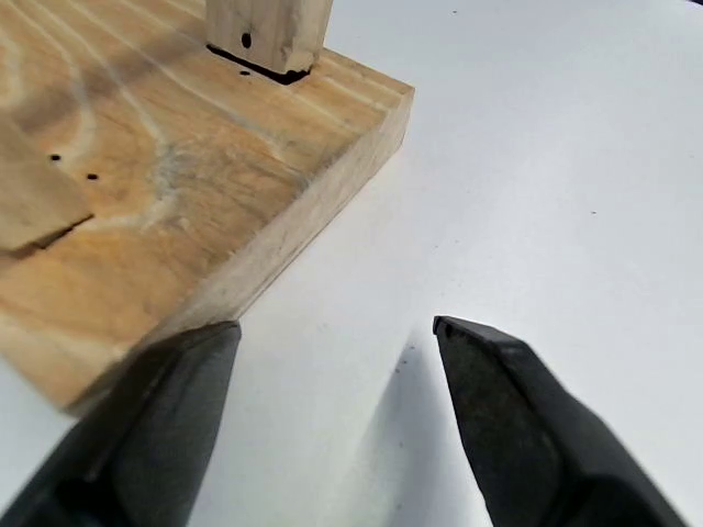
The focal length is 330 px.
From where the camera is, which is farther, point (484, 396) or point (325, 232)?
point (325, 232)

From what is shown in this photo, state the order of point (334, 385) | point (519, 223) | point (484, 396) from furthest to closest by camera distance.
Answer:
point (519, 223), point (334, 385), point (484, 396)

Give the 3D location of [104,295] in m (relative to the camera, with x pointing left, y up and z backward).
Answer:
(0.058, -0.002, -0.080)

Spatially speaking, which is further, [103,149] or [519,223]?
[519,223]

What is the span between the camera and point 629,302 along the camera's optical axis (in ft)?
0.439

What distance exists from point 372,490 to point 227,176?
0.329 ft

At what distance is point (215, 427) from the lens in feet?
0.268

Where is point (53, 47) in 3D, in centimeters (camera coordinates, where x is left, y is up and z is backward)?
(12.1, 9.9, -13.3)

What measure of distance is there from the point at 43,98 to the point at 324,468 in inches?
5.85

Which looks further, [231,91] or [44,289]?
[231,91]

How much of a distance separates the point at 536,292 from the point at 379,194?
7.7cm

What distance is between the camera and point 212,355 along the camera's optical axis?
0.080 metres

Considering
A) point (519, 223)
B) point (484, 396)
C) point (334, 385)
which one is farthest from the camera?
point (519, 223)

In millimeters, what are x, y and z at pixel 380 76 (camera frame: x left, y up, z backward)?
(-14, 95, -150)

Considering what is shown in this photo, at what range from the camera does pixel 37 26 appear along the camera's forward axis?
0.457 ft

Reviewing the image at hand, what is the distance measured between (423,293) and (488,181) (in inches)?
2.93

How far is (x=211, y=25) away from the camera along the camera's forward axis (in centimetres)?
13.9

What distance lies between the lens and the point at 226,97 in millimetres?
127

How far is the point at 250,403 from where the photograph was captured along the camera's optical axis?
10.1cm

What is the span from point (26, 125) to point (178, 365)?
0.324 ft

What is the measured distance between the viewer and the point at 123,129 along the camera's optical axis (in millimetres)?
105

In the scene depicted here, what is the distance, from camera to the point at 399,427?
10.1 centimetres

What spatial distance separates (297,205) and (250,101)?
2.15 inches
